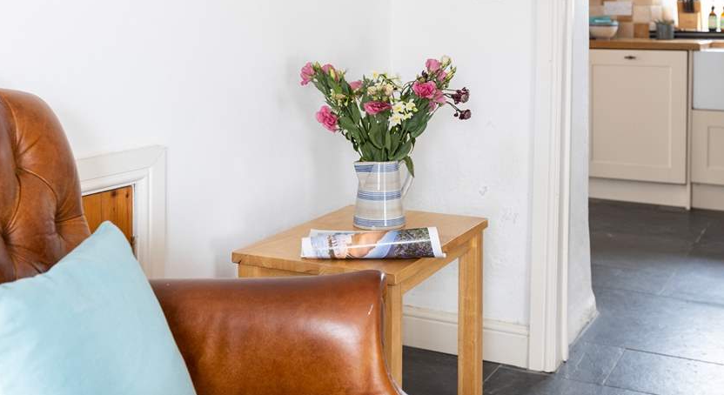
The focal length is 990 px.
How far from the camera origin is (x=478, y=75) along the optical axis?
302 centimetres

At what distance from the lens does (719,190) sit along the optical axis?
17.7 feet

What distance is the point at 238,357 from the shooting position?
62.8 inches

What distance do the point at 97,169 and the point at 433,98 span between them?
848 millimetres

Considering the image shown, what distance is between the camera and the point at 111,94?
208cm

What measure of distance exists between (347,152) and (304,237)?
69 cm

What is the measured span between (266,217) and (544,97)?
0.90 metres

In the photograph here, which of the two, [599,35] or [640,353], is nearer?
[640,353]

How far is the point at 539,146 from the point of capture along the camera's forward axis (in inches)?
115

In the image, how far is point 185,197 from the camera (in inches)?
92.1

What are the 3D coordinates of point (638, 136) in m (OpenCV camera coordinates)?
(1.52, -0.34, 5.43)

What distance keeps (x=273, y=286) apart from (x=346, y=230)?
2.86ft

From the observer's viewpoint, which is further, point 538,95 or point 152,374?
point 538,95

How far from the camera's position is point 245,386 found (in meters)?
1.59

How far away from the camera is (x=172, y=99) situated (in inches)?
88.8

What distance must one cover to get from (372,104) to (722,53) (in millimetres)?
3408

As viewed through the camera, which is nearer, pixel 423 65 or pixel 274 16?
pixel 274 16

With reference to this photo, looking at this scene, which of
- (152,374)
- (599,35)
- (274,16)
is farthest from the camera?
(599,35)

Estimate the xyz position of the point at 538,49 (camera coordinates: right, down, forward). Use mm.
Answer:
(517, -435, 2882)

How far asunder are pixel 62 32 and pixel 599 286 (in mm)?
2623

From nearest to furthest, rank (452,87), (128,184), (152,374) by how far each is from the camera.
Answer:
(152,374) < (128,184) < (452,87)

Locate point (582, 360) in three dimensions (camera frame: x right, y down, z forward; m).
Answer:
(0.69, 0.51, 3.12)

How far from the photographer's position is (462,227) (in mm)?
2533
